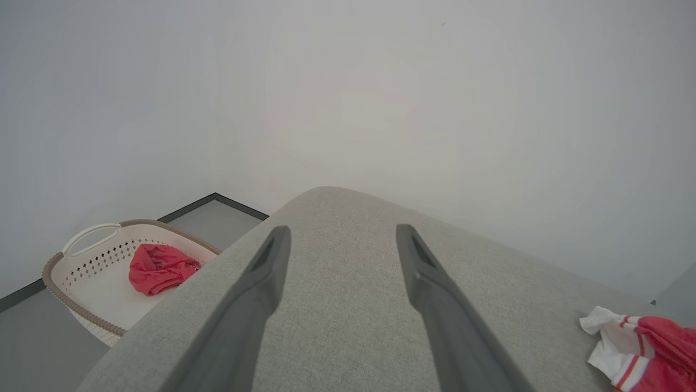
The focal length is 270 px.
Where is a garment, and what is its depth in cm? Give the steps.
Pixel: (163, 267)
Endpoints: (149, 296), (173, 247)
Apparent span = √((173 - 149)² + (296 - 247)²) = 55 px
Real span ≈ 11.7 cm
Distance = focal length × real span / apparent span = 270 × 11.7 / 55 = 57.4 cm
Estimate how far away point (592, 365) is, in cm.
27.1
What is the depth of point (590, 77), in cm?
51.1
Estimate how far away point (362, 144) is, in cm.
74.9
